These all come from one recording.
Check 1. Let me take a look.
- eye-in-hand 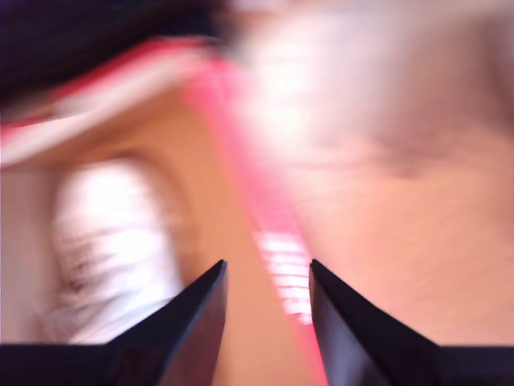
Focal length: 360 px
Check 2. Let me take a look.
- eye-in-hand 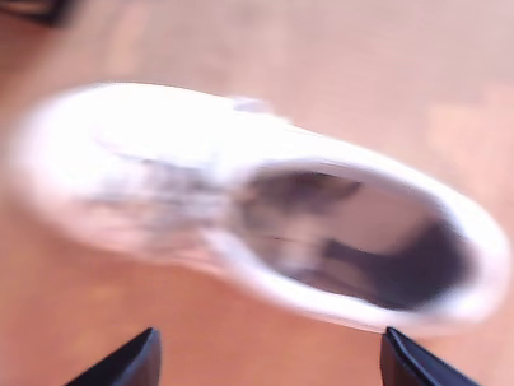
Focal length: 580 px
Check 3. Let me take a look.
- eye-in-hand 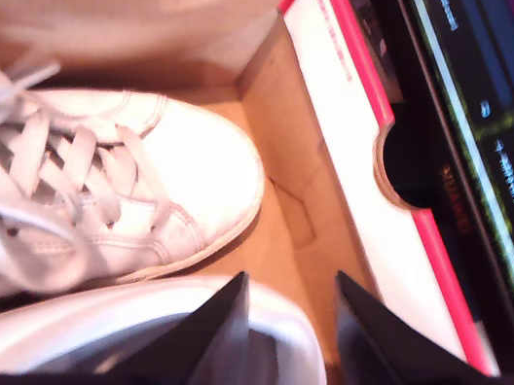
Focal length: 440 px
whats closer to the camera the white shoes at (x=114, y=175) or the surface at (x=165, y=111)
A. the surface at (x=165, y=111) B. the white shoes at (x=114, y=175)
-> B. the white shoes at (x=114, y=175)
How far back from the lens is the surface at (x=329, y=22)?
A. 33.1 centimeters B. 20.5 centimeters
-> B. 20.5 centimeters
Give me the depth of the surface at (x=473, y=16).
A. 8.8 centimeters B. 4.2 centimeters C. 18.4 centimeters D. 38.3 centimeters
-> C. 18.4 centimeters
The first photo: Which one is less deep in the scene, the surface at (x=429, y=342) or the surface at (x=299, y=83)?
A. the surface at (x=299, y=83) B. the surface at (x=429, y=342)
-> B. the surface at (x=429, y=342)
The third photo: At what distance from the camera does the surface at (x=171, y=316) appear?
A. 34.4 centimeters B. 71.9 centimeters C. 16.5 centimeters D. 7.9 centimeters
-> C. 16.5 centimeters
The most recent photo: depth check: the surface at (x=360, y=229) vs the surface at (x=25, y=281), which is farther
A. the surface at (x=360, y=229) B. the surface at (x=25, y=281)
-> A. the surface at (x=360, y=229)
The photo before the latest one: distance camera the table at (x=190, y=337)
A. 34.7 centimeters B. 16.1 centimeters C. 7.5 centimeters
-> A. 34.7 centimeters
